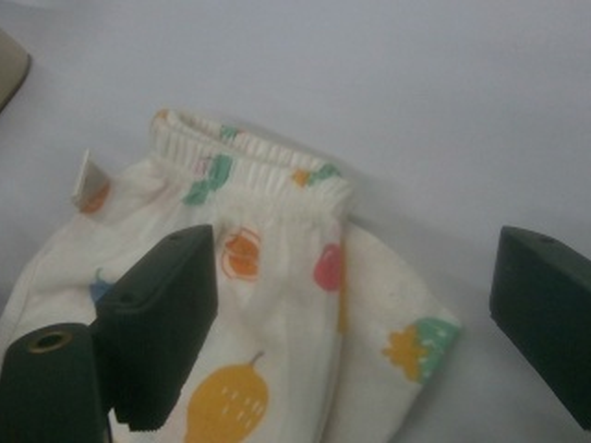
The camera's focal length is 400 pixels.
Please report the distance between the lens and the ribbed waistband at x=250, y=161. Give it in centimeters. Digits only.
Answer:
15.3
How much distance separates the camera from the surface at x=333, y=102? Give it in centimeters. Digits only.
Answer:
18.0
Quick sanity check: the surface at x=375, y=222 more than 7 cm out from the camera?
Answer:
yes
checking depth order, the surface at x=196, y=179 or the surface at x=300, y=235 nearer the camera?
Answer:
surface at x=300, y=235
